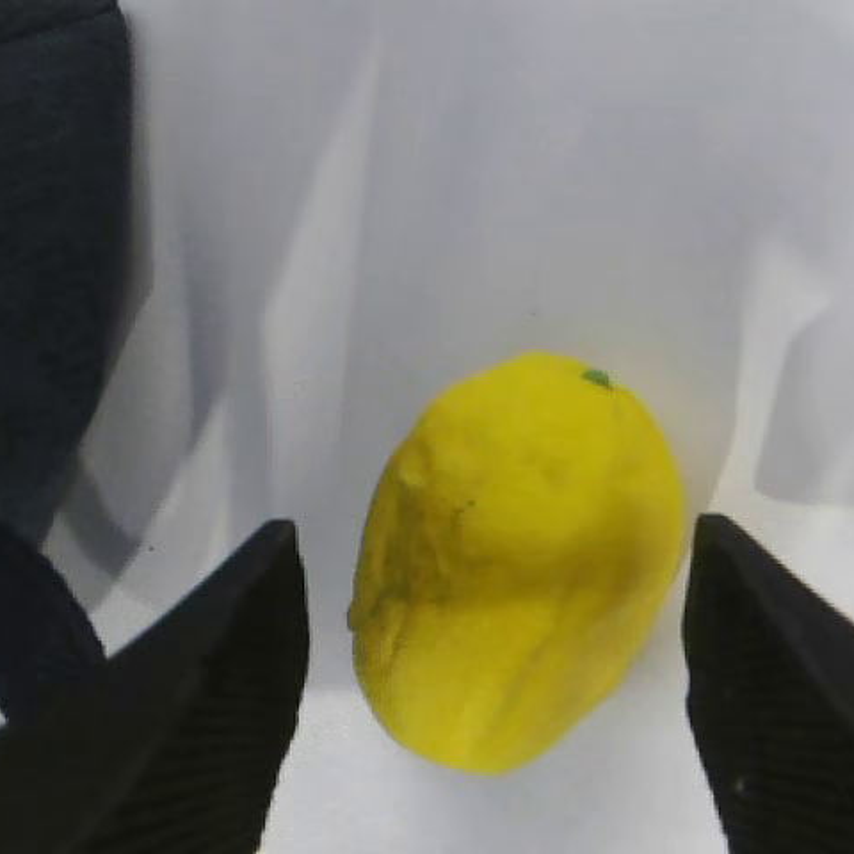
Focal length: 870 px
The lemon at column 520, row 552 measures 0.050 meters across.
